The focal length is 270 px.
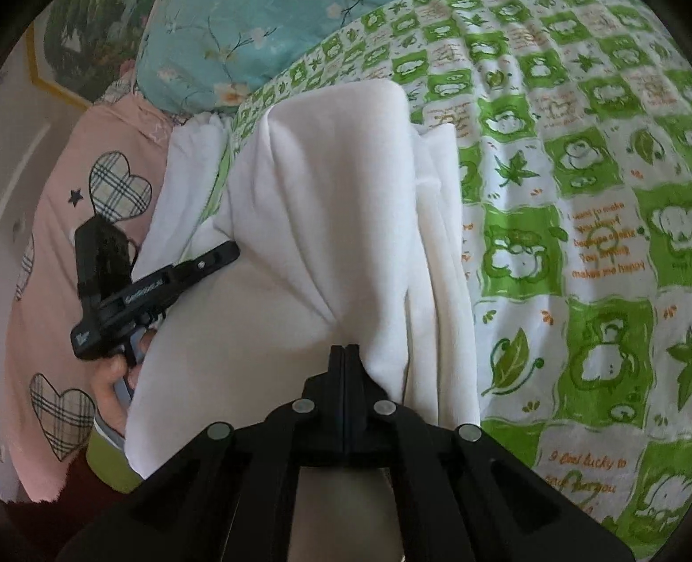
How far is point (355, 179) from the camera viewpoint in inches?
4.30

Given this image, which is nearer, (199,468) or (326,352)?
(199,468)

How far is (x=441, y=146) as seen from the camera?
13.1cm

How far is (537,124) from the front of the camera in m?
0.111

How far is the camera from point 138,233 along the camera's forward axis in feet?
1.761

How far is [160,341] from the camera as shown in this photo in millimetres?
171

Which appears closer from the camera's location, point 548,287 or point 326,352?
point 548,287

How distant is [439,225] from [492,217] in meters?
0.031

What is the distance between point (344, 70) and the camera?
25.9 centimetres

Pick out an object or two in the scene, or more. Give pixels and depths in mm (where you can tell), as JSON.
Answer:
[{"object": "pink heart-print cover", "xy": [60, 204]}, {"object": "garment", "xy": [330, 191], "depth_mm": 121}]

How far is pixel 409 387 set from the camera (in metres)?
0.095

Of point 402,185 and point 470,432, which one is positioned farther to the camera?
point 402,185

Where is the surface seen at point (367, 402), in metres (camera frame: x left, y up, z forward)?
(-0.007, -0.041, 0.085)

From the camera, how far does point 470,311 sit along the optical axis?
0.099m

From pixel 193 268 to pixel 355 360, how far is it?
0.136 meters

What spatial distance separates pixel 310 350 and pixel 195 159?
616 mm

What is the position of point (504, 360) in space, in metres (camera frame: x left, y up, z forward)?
(-0.062, -0.031, 0.091)

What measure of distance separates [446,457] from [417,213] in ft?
0.318
